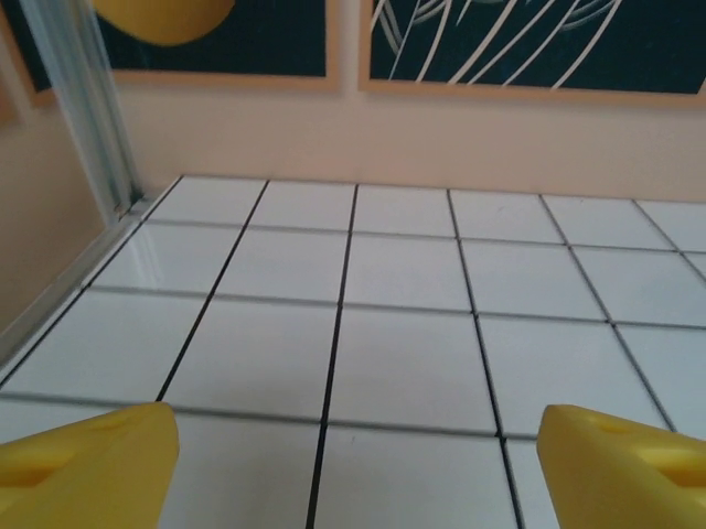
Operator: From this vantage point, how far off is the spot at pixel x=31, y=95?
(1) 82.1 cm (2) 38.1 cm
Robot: 2
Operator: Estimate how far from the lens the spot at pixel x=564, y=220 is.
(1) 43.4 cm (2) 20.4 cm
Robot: 1
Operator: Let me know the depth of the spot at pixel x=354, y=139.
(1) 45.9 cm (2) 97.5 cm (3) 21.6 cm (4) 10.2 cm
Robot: 1
